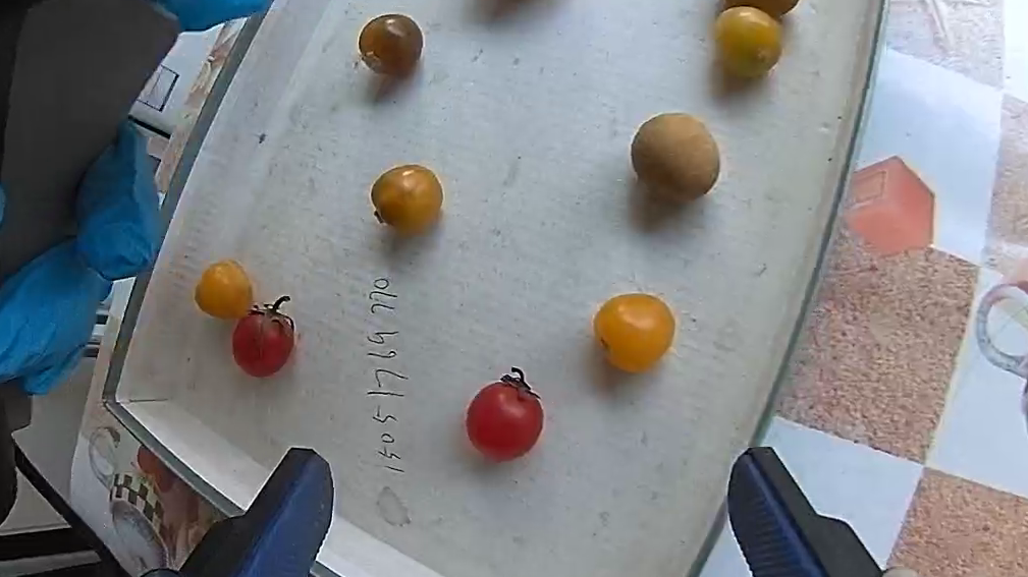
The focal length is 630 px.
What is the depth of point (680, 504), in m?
0.17
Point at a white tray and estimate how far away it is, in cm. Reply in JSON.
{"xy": [512, 567], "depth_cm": 18.1}
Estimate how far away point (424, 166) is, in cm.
20.6
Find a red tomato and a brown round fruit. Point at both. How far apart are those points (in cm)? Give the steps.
Red tomato: at (506, 415), depth ≈ 17.0 cm
Brown round fruit: at (671, 153), depth ≈ 16.4 cm
Gap across the image ≈ 8.4 cm
Depth gap = 17.0 - 16.4 = 0.6 cm
Straight-line distance = √(gap across the image² + depth gap²) = √(8.4² + 0.6²) = 8.4 cm
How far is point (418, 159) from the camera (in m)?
0.21
